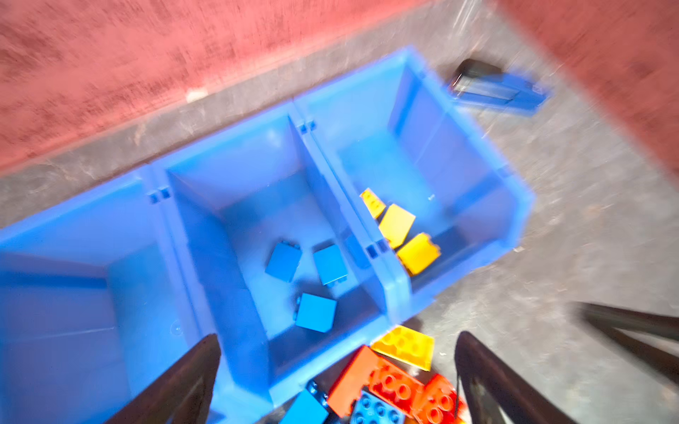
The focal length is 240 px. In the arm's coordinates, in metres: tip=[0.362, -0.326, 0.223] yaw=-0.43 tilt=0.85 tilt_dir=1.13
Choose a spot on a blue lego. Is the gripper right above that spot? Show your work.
Blue lego: pixel (305, 408)
Where the gripper would land: (334, 321)
Gap right in the image ~ -0.029 m
Gap up in the image ~ -0.073 m
Image right, in the arm's axes = (cos(yaw), sin(yaw)) = (cos(-0.43), sin(-0.43)) = (0.909, -0.417)
Image up, in the arm's axes = (-sin(yaw), cos(yaw)) = (0.417, 0.909)
Move = gap right * image right + gap up * image up = -0.029 * (0.909, -0.417) + (-0.073) * (0.417, 0.909) = (-0.057, -0.054) m
Goal = tip + move = (0.362, -0.326) + (-0.057, -0.054) = (0.305, -0.380) m
Length of the move = sqrt((-0.057)**2 + (-0.054)**2) = 0.079 m
Lined up (within 0.02 m)? 0.079 >= 0.02, so no
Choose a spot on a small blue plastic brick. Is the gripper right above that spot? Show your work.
Small blue plastic brick: pixel (284, 262)
Where the gripper would land: (334, 321)
Gap right in the image ~ -0.063 m
Gap up in the image ~ 0.063 m
Image right, in the arm's axes = (cos(yaw), sin(yaw)) = (cos(-0.43), sin(-0.43)) = (0.909, -0.417)
Image up, in the arm's axes = (-sin(yaw), cos(yaw)) = (0.417, 0.909)
Move = gap right * image right + gap up * image up = -0.063 * (0.909, -0.417) + 0.063 * (0.417, 0.909) = (-0.031, 0.084) m
Goal = tip + move = (0.362, -0.326) + (-0.031, 0.084) = (0.331, -0.242) m
Length of the move = sqrt((-0.031)**2 + 0.084**2) = 0.090 m
Lined up (within 0.02 m)? 0.090 >= 0.02, so no
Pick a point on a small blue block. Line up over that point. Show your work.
Small blue block: pixel (314, 312)
Where the gripper would land: (334, 321)
Gap right in the image ~ -0.022 m
Gap up in the image ~ 0.010 m
Image right, in the arm's axes = (cos(yaw), sin(yaw)) = (cos(-0.43), sin(-0.43)) = (0.909, -0.417)
Image up, in the arm's axes = (-sin(yaw), cos(yaw)) = (0.417, 0.909)
Move = gap right * image right + gap up * image up = -0.022 * (0.909, -0.417) + 0.010 * (0.417, 0.909) = (-0.016, 0.018) m
Goal = tip + move = (0.362, -0.326) + (-0.016, 0.018) = (0.346, -0.308) m
Length of the move = sqrt((-0.016)**2 + 0.018**2) = 0.024 m
Already lined up (within 0.02 m)? 0.024 >= 0.02, so no
